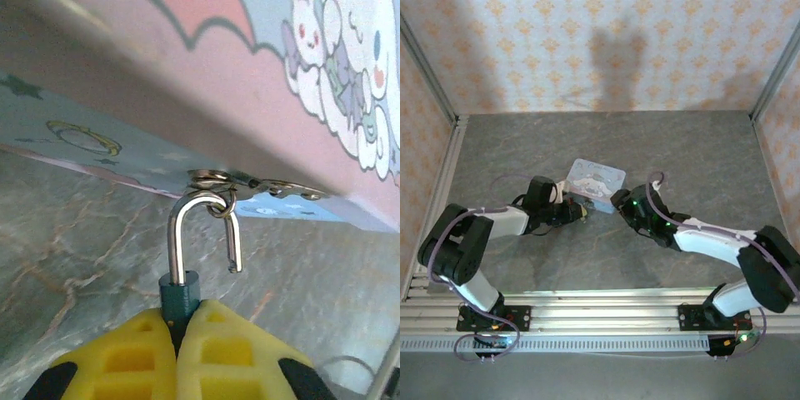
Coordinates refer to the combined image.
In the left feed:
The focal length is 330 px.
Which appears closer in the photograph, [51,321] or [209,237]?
[51,321]

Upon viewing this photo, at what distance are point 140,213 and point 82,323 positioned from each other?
44mm

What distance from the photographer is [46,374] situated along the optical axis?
59mm

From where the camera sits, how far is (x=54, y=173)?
98mm

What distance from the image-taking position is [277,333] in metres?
0.213

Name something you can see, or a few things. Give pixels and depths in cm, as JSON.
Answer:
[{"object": "small padlock", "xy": [180, 302], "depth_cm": 8.3}]

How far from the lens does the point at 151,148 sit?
0.066 meters

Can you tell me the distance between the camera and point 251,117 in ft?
0.166

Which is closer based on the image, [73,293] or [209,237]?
[73,293]

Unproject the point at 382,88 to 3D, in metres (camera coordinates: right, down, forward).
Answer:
(0.053, -0.033, 0.100)

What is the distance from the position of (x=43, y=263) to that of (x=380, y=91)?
4.42 inches

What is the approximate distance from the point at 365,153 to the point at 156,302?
92 mm

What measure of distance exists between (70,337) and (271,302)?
0.443ft

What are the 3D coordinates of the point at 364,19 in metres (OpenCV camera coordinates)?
(0.041, -0.045, 0.085)

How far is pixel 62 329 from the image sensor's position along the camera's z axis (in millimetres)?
102

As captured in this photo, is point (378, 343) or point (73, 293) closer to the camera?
point (73, 293)

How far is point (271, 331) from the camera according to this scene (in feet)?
0.680

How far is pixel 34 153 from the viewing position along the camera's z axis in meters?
0.086
